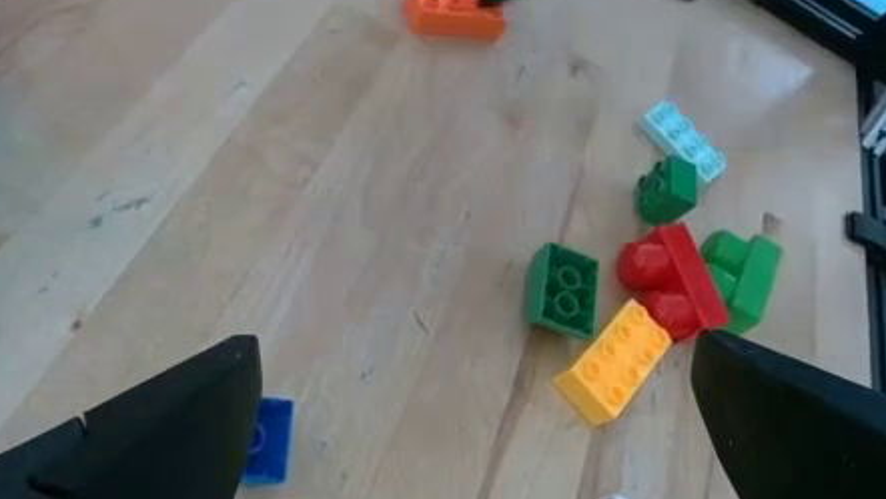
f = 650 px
Q1. Would the left arm have the shorter reach to the small blue brick near <271, 441>, if arms stood at the photo's left and right edges?
A1. Yes.

Q2. Suppose I flip the picture like a mirror. Where does the small blue brick near <271, 441> land relative to the green brick near <560, 287>: left or right?
A2. Right.

Q3. Could a small leftward step, from the camera's view, help line the gripper up with the green brick near <560, 287>?
A3. No.

Q4. Which of the small blue brick near <271, 441> or the green brick near <560, 287> has the larger y coordinate if y increases upward in the image?
A4. The green brick.

Q5. Which is safer from a crop that removes the bottom part of the photo, the small blue brick near <271, 441> or the green brick near <560, 287>?
A5. The green brick.

